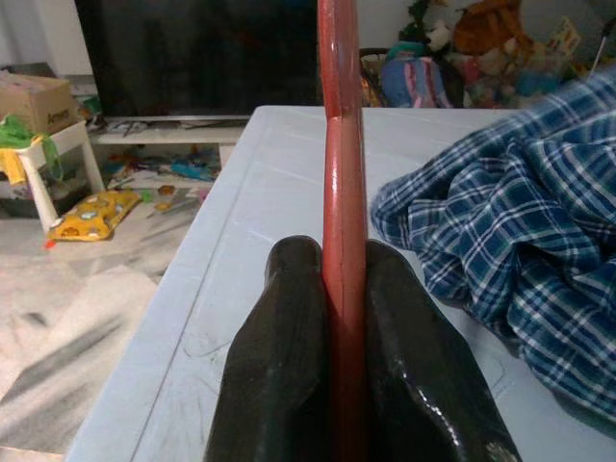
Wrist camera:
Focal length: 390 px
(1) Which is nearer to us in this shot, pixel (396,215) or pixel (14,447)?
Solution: pixel (396,215)
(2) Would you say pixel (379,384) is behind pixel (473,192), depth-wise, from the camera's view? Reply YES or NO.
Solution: NO
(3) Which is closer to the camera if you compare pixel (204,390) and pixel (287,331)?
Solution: pixel (287,331)
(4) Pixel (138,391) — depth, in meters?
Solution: 0.193 metres
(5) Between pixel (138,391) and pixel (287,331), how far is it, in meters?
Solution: 0.168 metres
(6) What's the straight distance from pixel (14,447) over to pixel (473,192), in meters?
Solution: 1.107 metres
